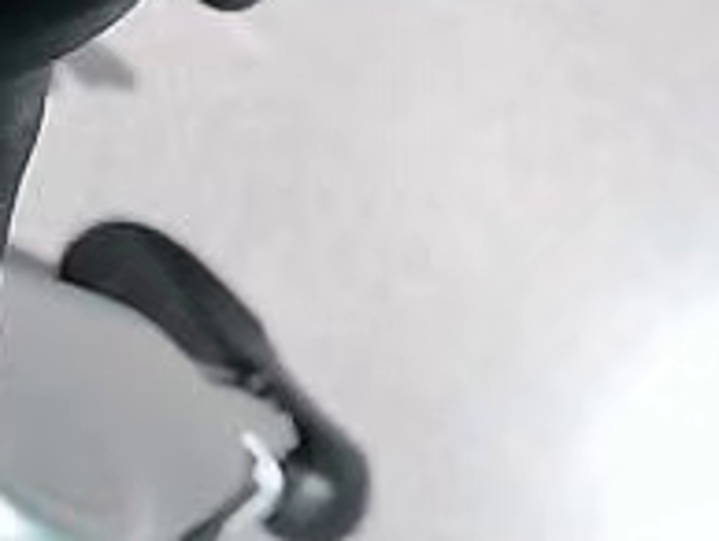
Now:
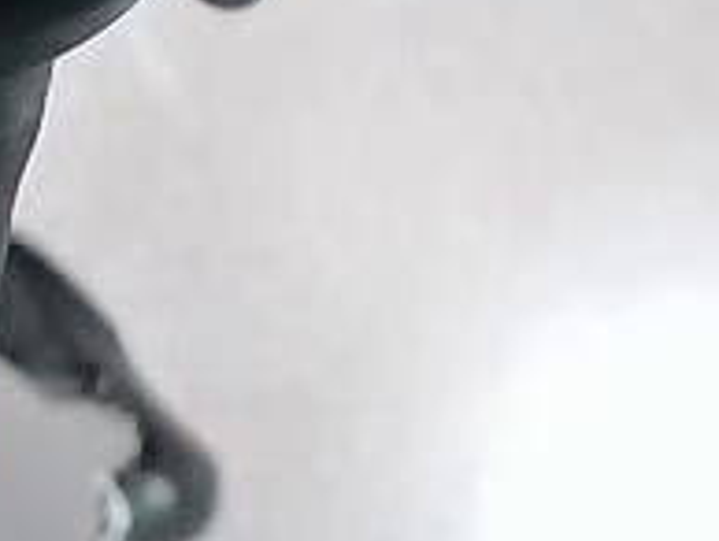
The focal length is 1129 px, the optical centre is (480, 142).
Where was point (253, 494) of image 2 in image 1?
[404, 491]
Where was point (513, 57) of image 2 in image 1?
[655, 50]
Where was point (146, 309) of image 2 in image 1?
[291, 307]
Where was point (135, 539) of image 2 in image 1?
[293, 534]
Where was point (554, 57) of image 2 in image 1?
[697, 50]
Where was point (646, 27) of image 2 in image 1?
out of view
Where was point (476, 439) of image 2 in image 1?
[623, 442]
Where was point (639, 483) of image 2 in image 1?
out of view
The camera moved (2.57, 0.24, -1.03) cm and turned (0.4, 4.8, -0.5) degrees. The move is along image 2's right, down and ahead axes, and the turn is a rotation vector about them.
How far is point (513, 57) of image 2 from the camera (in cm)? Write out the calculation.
In image 1: (655, 50)
Lens distortion: small
Without the rotation = (655, 50) rotated by (-0.4, -4.8, 0.5) degrees = (560, 60)
Shift in x = 560 - 513 = 47 px
Pixels from centre = 560 - 480 = 80 px
Depth = (focal length * move right - pixels from centre * move ahead) / shift = (1129 * 2.57 - 80 * (-1.03)) / 47 = (2901.53 - (-82.4)) / 47 = 2983.93 / 47 = 63.5 cm
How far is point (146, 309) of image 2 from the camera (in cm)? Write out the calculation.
In image 1: (291, 307)
Lens distortion: small
Without the rotation = (291, 307) rotated by (-0.4, -4.8, 0.5) degrees = (190, 316)
Shift in x = 190 - 146 = 44 px
Pixels from centre = 190 - 480 = -290 px
Depth = (focal length * move right - pixels from centre * move ahead) / shift = (1129 * 2.57 - (-290) * (-1.03)) / 44 = (2901.53 - 298.7) / 44 = 2602.83 / 44 = 59.2 cm
